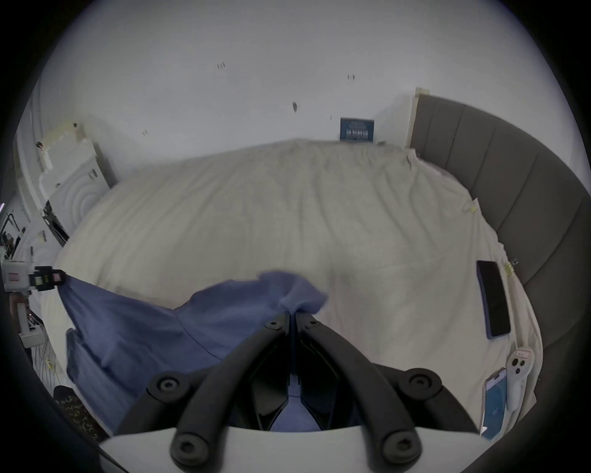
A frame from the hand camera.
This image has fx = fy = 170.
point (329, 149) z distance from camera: 25.7 inches
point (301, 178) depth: 18.9 inches
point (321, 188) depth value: 17.0 inches
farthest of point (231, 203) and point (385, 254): point (231, 203)
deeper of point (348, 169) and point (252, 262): point (348, 169)
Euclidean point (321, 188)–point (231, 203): 9.1 inches
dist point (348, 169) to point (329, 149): 8.4 inches
